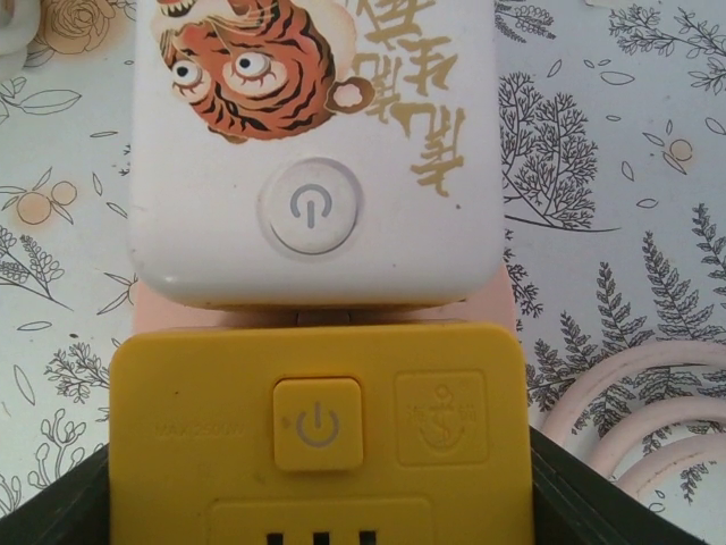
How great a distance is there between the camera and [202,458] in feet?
0.212

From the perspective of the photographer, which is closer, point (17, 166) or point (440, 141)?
point (440, 141)

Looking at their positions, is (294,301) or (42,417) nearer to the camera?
(294,301)

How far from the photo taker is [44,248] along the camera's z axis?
0.148 m

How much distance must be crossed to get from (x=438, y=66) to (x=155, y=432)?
6.5 centimetres

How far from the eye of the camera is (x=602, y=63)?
0.168 m

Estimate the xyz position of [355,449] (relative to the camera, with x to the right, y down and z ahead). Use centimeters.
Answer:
(-0.1, 2.4, 6.5)

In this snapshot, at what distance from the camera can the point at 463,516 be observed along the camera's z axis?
0.068 m

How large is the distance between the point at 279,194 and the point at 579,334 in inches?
4.97

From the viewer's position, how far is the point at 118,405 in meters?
0.065

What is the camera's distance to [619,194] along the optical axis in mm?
165

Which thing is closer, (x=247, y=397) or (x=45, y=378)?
(x=247, y=397)

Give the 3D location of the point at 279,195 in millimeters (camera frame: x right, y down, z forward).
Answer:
(-12, -11, 67)

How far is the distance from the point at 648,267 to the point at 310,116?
0.456 ft

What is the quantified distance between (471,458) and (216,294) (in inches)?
1.66

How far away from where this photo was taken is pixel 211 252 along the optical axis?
0.218ft

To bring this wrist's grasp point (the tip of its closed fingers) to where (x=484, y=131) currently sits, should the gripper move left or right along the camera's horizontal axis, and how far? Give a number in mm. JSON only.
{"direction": "right", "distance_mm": 24}

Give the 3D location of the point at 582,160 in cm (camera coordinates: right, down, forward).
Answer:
(7.1, -3.6, 16.5)

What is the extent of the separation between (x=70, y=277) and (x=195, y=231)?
108 millimetres

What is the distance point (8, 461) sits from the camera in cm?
14.2

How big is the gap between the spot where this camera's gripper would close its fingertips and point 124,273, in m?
0.095

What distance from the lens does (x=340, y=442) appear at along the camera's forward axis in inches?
2.55

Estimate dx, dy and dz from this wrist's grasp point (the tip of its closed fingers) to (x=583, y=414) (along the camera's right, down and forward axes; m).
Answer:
(0.075, 0.010, 0.063)

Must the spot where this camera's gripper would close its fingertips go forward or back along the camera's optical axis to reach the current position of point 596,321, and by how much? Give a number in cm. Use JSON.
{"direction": "forward", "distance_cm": 6.6}

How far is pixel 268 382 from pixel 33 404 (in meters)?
0.123
